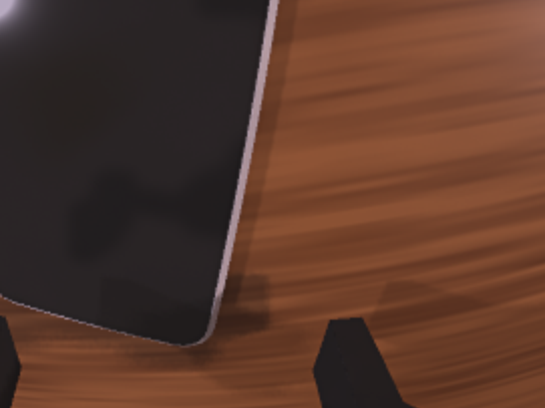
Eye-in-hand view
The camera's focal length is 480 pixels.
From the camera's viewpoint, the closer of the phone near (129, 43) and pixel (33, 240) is the phone near (129, 43).
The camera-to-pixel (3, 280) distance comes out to 13.3 centimeters.
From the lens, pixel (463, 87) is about 11.8 centimeters away.
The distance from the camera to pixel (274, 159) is 12.6 centimeters.
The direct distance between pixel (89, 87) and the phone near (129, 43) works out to 1.5 centimeters.
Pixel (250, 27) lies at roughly 10.4 centimeters from the camera.
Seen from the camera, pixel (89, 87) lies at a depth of 10.9 centimeters.
